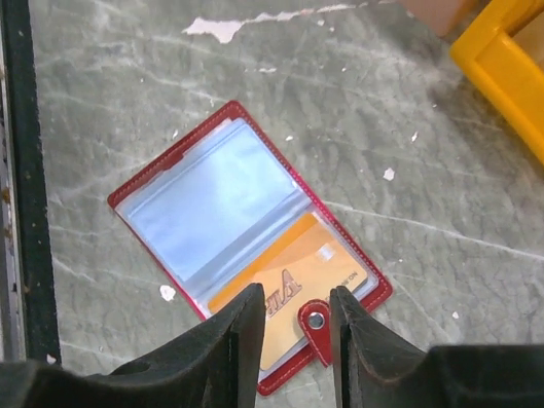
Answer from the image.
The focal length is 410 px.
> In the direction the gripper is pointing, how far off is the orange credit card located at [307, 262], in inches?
Approximately 2.6 in.
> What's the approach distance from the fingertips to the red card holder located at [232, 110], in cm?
Approximately 14.6 cm.
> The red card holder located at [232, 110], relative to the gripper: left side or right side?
It's left for the red card holder located at [232, 110].
